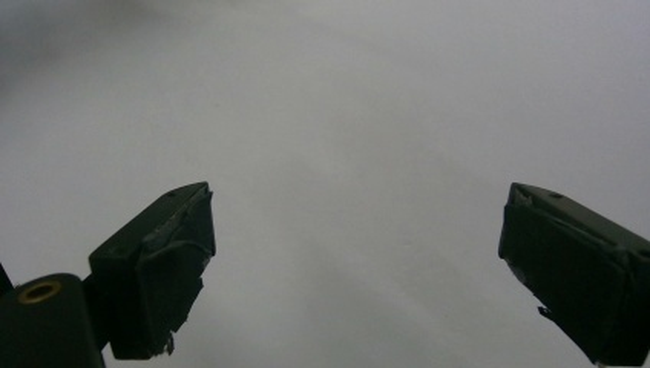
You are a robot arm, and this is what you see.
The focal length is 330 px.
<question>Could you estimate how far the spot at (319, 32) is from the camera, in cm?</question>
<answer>27.6</answer>
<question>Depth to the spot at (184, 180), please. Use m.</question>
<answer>0.222</answer>
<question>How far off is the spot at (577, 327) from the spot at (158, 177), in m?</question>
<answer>0.230</answer>
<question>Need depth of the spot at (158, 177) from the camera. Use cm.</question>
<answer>22.6</answer>
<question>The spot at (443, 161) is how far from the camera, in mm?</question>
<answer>210</answer>
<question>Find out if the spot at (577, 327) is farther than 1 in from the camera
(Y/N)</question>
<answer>Y.</answer>
